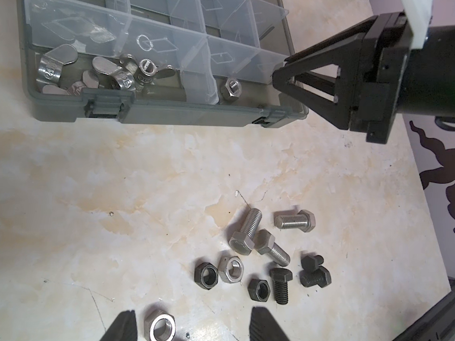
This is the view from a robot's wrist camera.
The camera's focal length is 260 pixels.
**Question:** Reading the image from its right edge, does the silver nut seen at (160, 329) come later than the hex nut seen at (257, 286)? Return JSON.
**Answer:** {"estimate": "yes"}

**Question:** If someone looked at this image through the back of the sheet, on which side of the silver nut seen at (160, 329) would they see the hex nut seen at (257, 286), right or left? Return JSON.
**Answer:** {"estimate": "left"}

